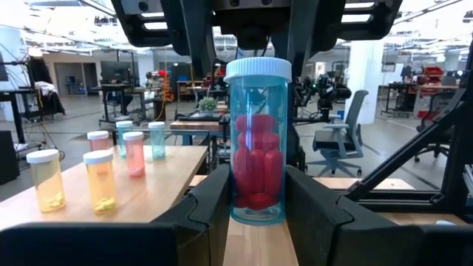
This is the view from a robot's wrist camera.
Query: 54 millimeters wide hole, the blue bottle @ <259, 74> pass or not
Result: yes
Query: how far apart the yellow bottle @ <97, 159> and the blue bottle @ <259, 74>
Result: about 205 millimeters
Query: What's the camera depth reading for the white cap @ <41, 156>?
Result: about 237 millimeters
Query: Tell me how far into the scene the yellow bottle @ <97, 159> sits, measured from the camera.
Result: about 232 millimeters
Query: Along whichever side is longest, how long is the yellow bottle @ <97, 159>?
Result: about 64 millimeters
